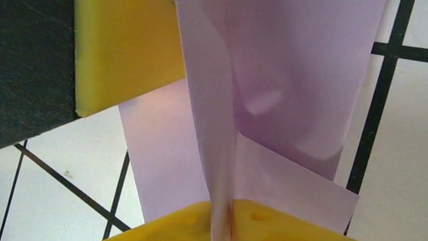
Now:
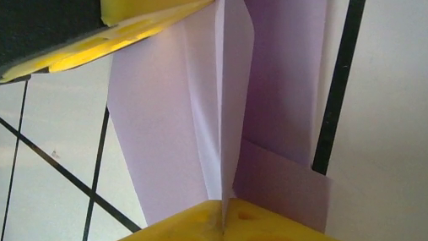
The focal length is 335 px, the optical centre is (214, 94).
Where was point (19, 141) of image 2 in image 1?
[24, 157]
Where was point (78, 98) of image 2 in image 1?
[100, 123]
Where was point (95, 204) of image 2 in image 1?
[114, 226]
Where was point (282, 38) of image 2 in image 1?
[316, 101]
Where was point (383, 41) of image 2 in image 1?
[405, 117]
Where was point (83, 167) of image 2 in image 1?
[101, 191]
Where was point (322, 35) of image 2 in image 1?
[353, 103]
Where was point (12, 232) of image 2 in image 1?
out of view
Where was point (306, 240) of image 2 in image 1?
on the gripper
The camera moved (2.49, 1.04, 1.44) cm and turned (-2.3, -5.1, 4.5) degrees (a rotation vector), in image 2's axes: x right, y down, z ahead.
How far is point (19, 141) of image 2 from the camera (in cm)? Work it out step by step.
In image 1: (24, 157)
Lens distortion: small
Without the rotation = (24, 157) rotated by (2.3, 5.1, -4.5) degrees = (67, 154)
Disparity in x = 67 - 19 = 48 px
Pixels from centre = 67 - 214 = -147 px
Depth = (focal length * move right - pixels from centre * move ahead) / disparity = (335 * 2.49 - (-147) * 1.44) / 48 = (834.15 - (-211.68)) / 48 = 1045.83 / 48 = 21.8 cm
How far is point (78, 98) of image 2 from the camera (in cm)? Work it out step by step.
In image 1: (100, 123)
Lens distortion: small
Without the rotation = (100, 123) rotated by (2.3, 5.1, -4.5) degrees = (135, 116)
Disparity in x = 135 - 78 = 57 px
Pixels from centre = 135 - 214 = -79 px
Depth = (focal length * move right - pixels from centre * move ahead) / disparity = (335 * 2.49 - (-79) * 1.44) / 57 = (834.15 - (-113.76)) / 57 = 947.91 / 57 = 16.6 cm
